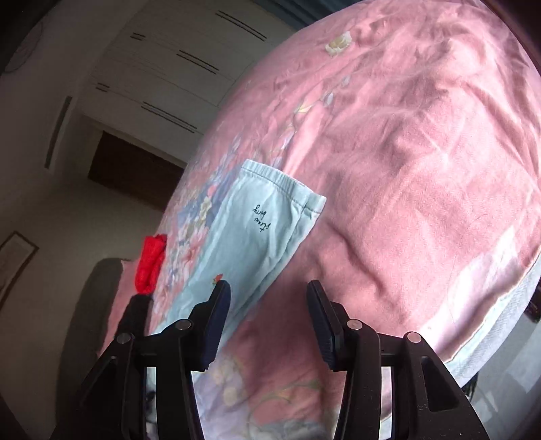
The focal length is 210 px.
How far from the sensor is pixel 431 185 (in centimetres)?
8.1

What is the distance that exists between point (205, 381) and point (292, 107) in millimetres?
370

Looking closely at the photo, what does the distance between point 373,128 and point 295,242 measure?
0.347 ft

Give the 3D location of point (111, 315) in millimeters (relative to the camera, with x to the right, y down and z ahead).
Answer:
(-990, 520, 944)

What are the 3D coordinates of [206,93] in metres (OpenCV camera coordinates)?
(-0.737, -1.626, 1.967)

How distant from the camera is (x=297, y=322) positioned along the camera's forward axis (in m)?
0.126

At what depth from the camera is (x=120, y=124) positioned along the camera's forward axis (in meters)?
1.741

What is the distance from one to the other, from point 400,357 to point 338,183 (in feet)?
0.377

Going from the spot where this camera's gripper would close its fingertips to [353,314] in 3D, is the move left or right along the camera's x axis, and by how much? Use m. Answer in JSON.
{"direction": "right", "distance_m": 0.044}

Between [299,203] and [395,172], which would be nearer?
[395,172]

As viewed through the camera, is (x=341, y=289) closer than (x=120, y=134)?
Yes

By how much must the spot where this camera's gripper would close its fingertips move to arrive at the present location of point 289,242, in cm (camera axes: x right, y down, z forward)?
(1.4, -2.9, 3.0)

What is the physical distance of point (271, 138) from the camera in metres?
0.289

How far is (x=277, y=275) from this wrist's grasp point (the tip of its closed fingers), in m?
0.031

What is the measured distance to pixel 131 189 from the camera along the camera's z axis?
3.008 metres

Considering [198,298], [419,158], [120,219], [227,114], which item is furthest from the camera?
[120,219]

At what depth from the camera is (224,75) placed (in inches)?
75.78

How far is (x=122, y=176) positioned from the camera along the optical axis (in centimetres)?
283.1

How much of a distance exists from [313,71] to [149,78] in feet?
8.204

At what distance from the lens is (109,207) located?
98.70 inches

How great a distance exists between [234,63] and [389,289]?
9.062 feet

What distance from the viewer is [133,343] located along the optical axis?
0.061m

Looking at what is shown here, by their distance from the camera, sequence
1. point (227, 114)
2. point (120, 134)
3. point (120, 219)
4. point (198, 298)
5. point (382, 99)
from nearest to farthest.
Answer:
point (382, 99), point (198, 298), point (227, 114), point (120, 134), point (120, 219)

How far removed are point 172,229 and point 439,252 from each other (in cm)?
76.7

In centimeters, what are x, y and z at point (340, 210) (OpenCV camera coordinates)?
(4.6, -1.4, 12.8)

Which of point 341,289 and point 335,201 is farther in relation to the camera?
point 335,201

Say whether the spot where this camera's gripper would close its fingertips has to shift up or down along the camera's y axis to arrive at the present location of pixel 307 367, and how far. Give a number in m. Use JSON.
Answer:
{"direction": "down", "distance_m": 0.044}
